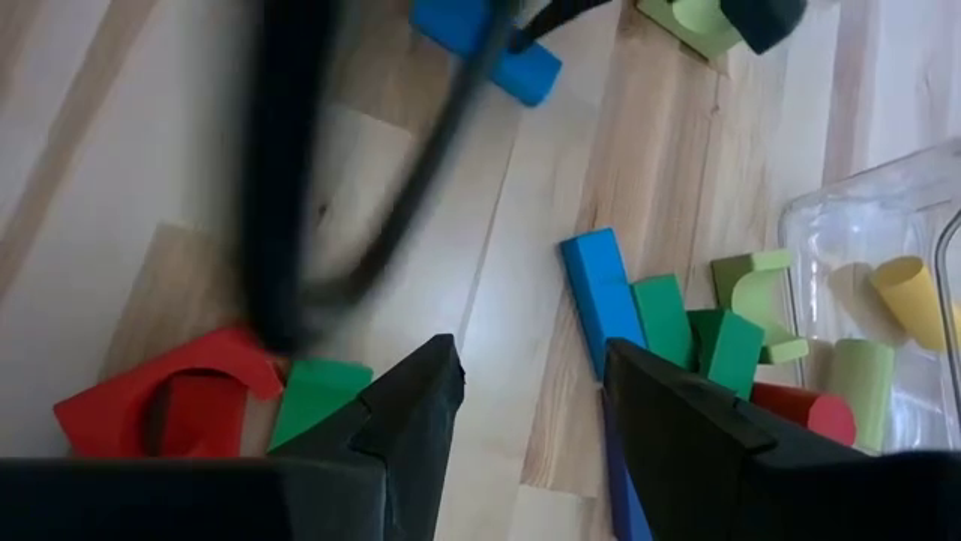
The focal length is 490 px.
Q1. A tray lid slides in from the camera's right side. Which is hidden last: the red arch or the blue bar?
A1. the red arch

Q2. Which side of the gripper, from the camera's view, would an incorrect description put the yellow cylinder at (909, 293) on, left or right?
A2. left

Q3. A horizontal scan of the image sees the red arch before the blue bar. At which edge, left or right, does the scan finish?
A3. right

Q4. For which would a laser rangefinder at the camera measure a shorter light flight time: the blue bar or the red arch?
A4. the red arch

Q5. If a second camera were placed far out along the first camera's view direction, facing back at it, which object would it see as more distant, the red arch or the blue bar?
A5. the red arch

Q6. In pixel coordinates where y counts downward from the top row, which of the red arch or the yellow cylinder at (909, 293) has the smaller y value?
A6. the yellow cylinder

